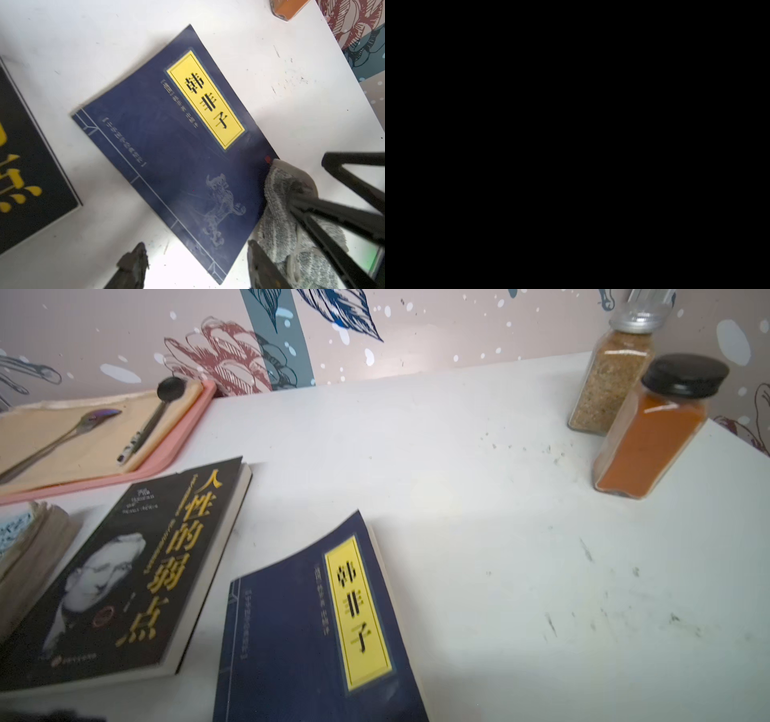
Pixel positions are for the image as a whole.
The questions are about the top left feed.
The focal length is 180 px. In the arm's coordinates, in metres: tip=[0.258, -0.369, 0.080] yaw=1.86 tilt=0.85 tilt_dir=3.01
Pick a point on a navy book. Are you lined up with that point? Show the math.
Navy book: at (176, 158)
Spot straight below the gripper: (163, 233)
Gap right in the picture ≈ 0.007 m
Gap up in the picture ≈ 0.062 m
Picture right, in the arm's axes = (cos(yaw), sin(yaw)) = (cos(1.86), sin(1.86)) = (-0.285, 0.958)
Picture up, in the arm's axes = (-sin(yaw), cos(yaw)) = (-0.958, -0.285)
Move = gap right · picture right + gap up · picture up = 0.007 · (-0.285, 0.958) + 0.062 · (-0.958, -0.285) = (-0.061, -0.011) m
Goal = tip + move = (0.258, -0.369) + (-0.061, -0.011) = (0.197, -0.380) m
Distance to move = √((-0.061)² + (-0.011)²) = 0.062 m
Lined up (within 0.02 m)? 0.062 ≥ 0.02, so no
